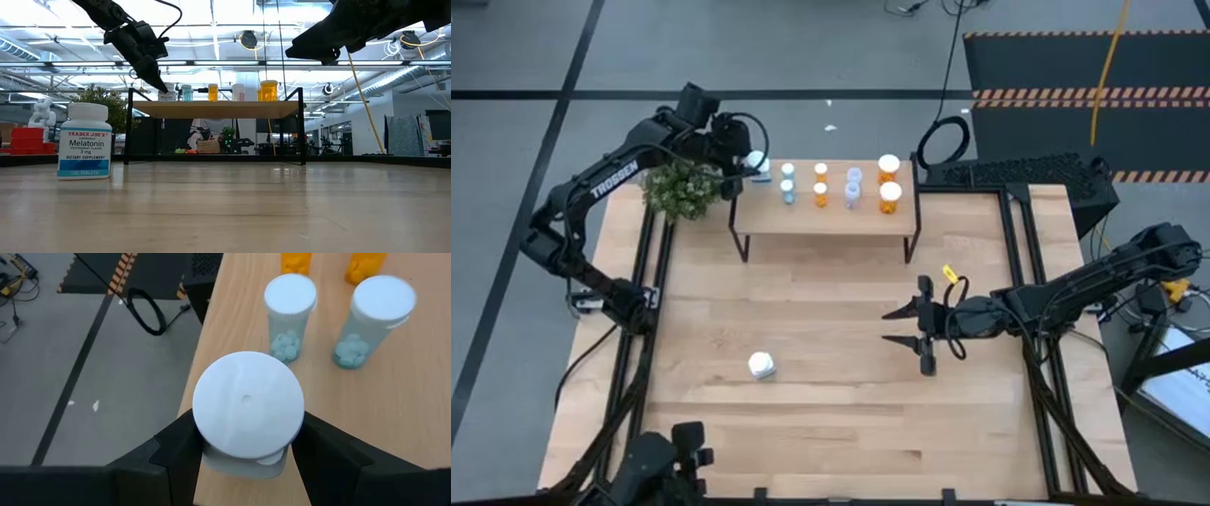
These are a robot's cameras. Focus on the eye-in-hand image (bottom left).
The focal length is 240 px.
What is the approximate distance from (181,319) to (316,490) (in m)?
1.45

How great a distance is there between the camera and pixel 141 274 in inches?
64.56

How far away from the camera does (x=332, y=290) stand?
0.19 m

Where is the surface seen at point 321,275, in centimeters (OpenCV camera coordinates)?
(7.8, -8.5, 19.4)

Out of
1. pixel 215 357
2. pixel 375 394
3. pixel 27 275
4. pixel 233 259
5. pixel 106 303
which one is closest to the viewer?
pixel 375 394

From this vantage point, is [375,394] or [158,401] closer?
[375,394]

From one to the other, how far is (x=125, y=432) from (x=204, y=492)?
1.22m

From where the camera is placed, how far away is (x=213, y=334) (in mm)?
193

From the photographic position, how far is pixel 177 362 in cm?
133.7

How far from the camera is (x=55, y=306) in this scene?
169.3 centimetres

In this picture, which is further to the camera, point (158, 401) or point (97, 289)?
point (97, 289)

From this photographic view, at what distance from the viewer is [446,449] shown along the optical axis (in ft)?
0.44

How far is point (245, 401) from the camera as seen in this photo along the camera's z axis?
8.2 cm

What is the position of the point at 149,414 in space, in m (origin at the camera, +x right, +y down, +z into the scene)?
(-0.396, 0.183, 1.253)

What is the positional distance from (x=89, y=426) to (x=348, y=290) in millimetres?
1423

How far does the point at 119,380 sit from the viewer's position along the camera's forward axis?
1362 mm

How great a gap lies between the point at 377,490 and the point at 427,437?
4.73 inches

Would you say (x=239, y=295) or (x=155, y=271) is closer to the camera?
(x=239, y=295)

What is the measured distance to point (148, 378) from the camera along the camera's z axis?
52.50 inches

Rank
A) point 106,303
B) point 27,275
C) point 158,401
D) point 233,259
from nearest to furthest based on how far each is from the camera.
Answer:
point 233,259 < point 158,401 < point 106,303 < point 27,275

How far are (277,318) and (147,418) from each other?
1225 millimetres

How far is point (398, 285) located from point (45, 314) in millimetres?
2121

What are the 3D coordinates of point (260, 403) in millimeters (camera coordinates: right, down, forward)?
(12, 8, 81)
